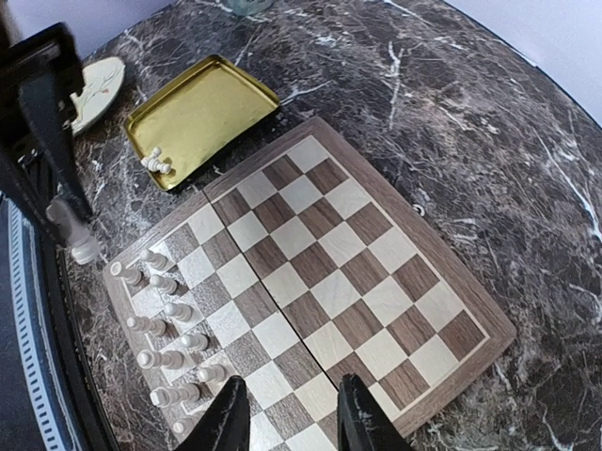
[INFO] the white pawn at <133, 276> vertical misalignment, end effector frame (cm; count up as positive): -7.7
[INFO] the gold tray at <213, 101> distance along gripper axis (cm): 36.6
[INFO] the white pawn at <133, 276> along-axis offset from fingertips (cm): 17.0
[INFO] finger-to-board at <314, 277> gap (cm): 16.9
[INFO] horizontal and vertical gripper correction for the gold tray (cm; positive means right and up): [-10.5, 6.6]
